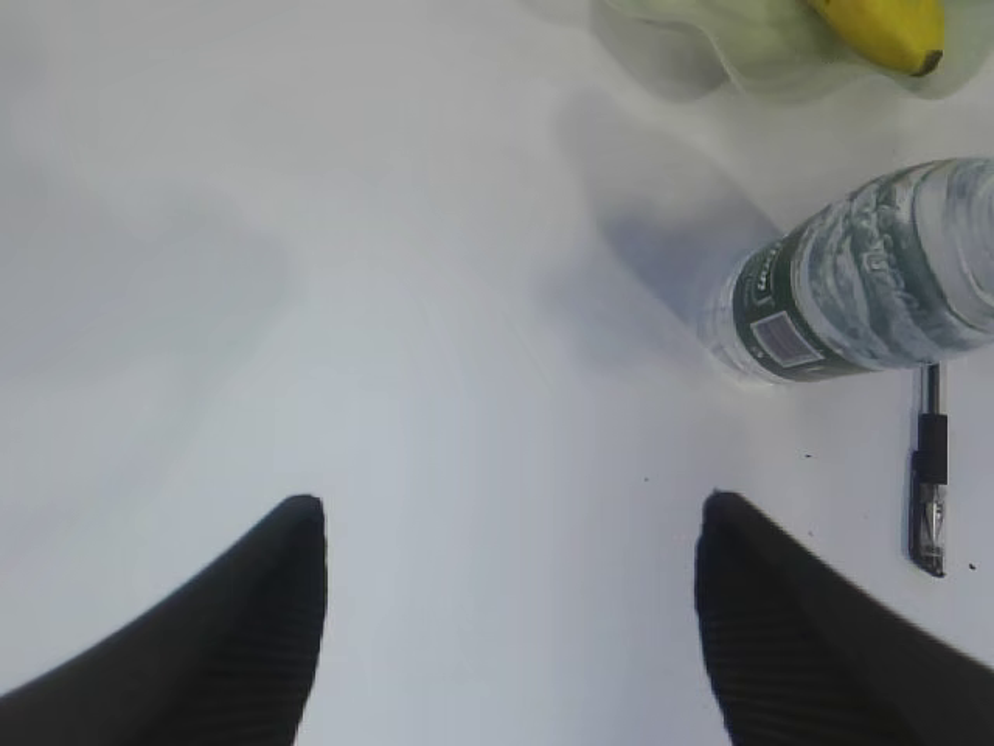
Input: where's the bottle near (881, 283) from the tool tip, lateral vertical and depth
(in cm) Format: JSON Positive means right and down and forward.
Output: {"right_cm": 10.6, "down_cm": -1.2, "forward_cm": 11.0}
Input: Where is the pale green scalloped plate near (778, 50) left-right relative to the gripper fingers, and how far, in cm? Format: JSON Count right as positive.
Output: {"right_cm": 12.6}
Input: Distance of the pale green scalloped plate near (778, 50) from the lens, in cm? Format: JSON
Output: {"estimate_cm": 35.5}
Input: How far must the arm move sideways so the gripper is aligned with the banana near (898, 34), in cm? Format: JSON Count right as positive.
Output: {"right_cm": 15.8}
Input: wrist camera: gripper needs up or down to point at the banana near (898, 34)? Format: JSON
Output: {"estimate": "up"}
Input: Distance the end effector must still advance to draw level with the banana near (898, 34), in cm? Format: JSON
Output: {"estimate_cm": 23.5}
